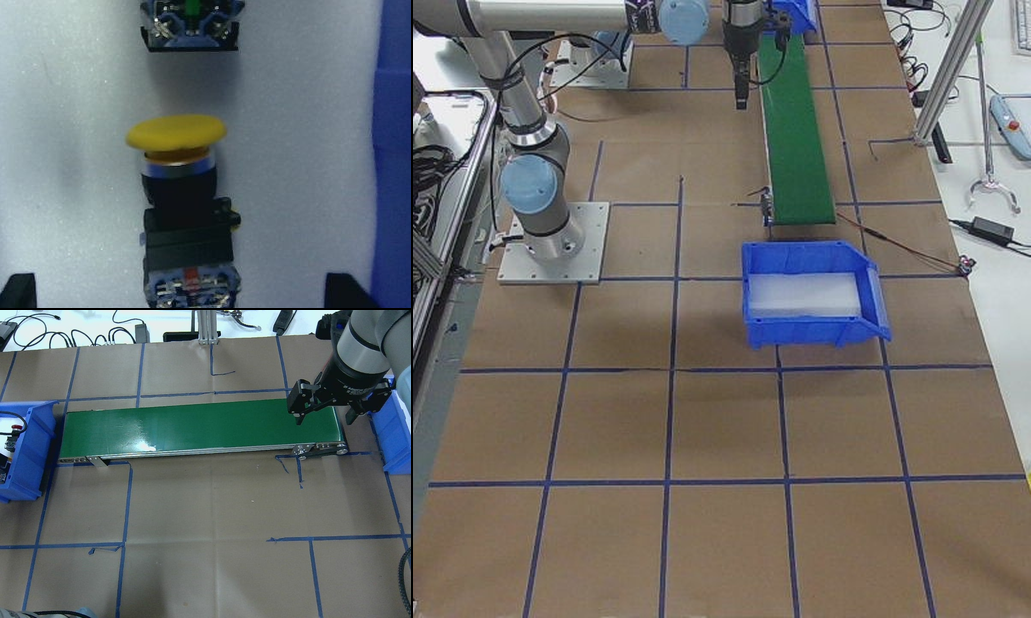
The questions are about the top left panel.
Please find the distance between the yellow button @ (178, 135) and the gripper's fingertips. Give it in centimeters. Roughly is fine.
about 5 centimeters

